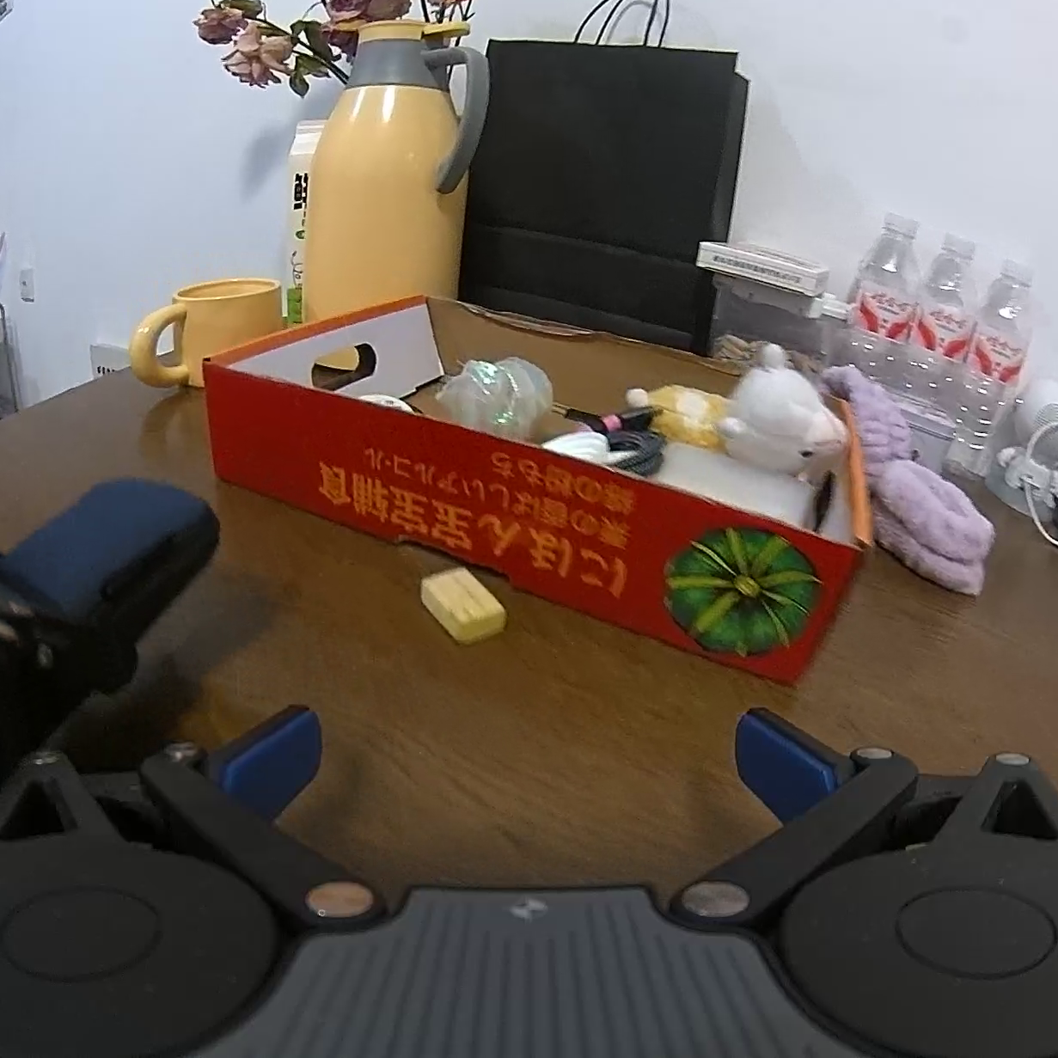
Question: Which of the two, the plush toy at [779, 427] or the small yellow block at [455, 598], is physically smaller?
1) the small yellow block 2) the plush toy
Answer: 1) the small yellow block

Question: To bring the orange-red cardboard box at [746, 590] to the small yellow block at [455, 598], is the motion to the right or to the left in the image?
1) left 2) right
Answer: 1) left

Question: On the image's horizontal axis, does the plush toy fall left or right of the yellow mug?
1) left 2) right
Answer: 2) right

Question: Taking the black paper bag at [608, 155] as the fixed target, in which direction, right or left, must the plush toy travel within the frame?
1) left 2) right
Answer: 1) left

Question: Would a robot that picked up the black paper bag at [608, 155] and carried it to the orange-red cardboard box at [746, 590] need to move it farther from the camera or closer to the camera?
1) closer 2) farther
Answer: 1) closer

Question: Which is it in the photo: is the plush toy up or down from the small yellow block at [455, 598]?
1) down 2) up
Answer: 2) up

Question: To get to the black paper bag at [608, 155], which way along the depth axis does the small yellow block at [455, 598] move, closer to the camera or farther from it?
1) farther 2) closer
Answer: 1) farther

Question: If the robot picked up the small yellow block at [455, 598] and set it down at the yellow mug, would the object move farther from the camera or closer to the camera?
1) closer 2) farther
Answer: 2) farther

